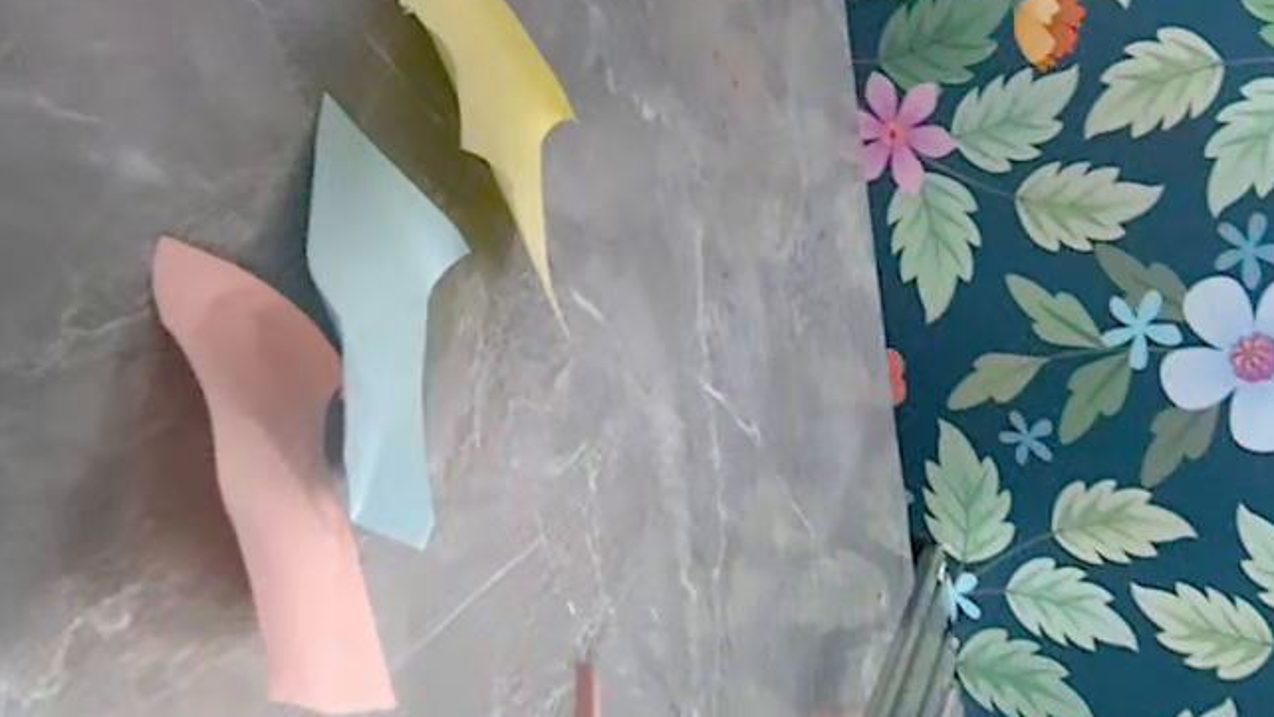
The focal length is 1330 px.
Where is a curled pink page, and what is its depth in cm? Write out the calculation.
Position in the image: (264, 362)
Opposite edges: (225, 260), (358, 712)
Size in the image = sqrt((358 - 225)^2 + (712 - 260)^2) = 471 px
Real size ≈ 8.0 cm
Distance = focal length * real size / size in the image = 1330 * 8.0 / 471 = 22.6 cm
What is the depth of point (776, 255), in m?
0.53
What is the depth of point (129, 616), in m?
0.21
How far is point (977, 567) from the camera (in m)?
0.78
